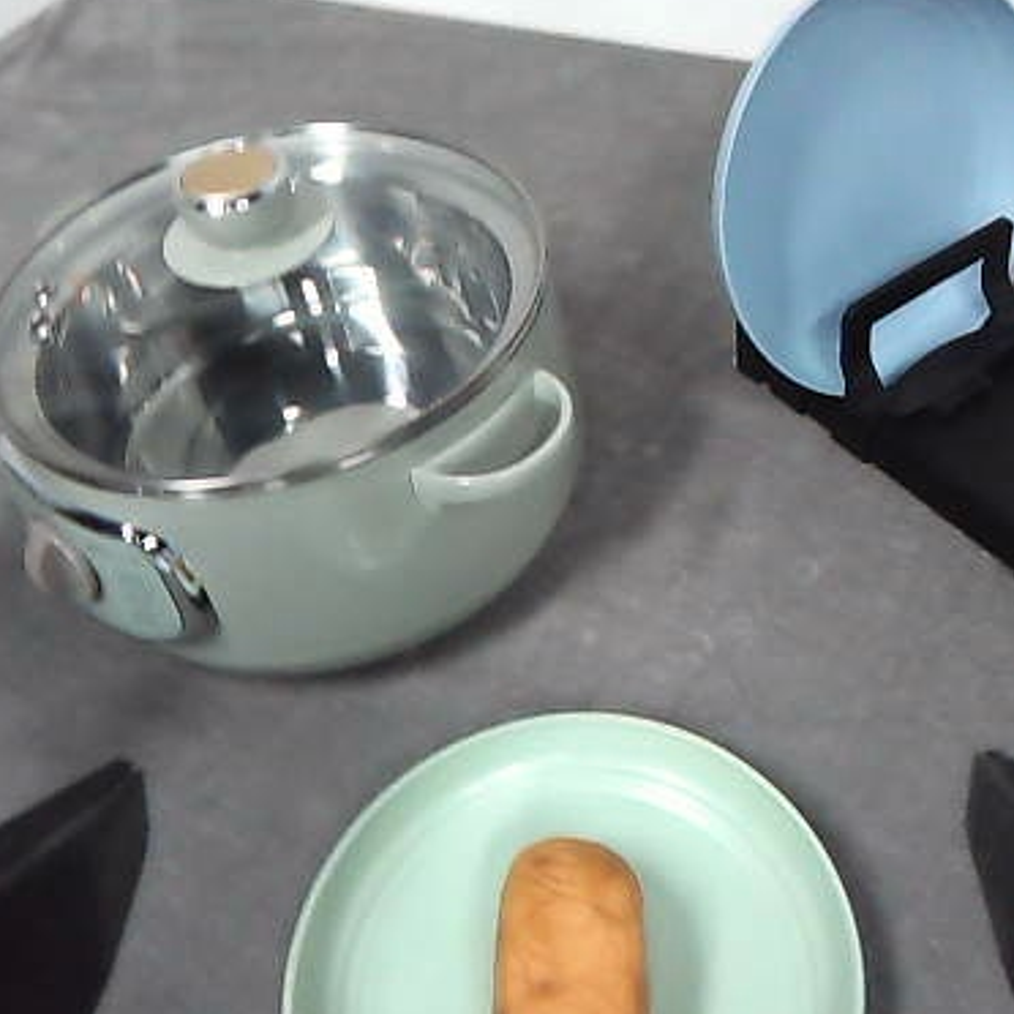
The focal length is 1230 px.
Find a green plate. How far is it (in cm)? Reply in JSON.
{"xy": [748, 925], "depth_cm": 45.1}
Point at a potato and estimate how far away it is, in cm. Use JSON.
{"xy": [573, 979], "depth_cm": 39.9}
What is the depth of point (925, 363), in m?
0.616
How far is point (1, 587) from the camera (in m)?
0.613
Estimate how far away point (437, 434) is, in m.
0.466
